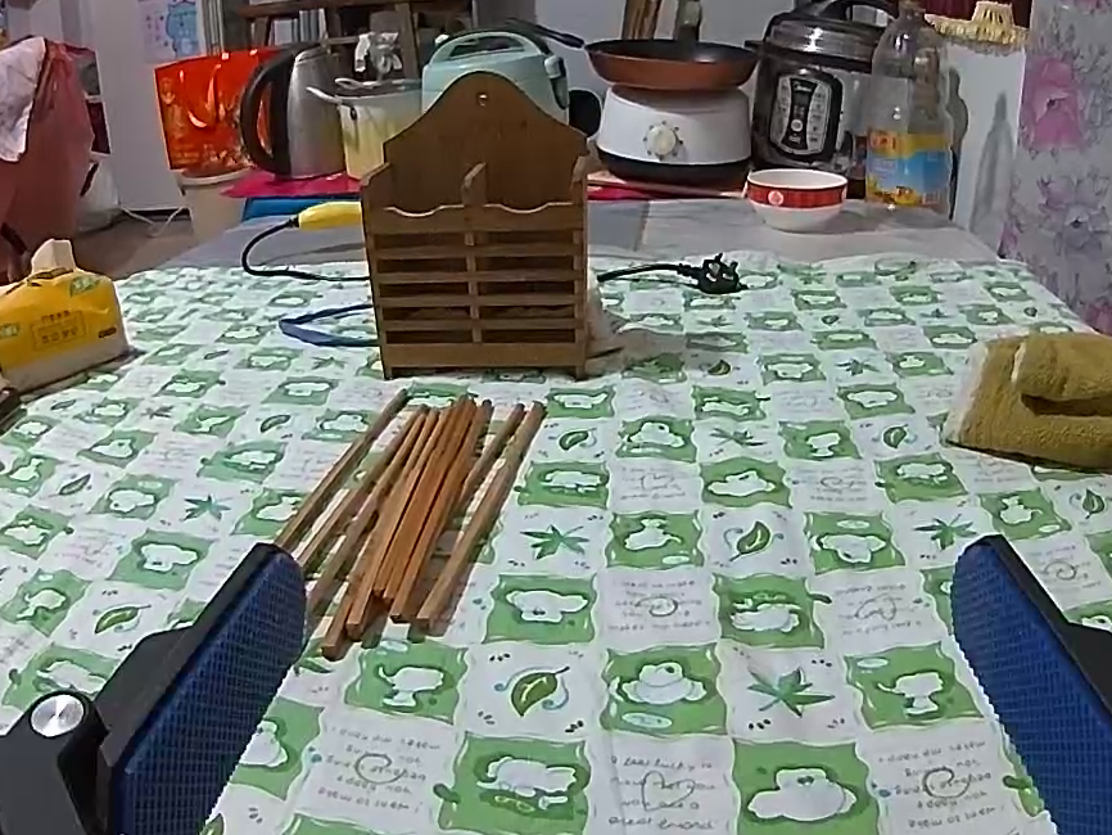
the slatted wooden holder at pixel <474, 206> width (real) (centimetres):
14.4
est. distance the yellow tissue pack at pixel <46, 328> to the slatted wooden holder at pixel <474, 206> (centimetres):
34.8
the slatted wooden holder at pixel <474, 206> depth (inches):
19.1
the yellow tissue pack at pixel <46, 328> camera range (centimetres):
47.5
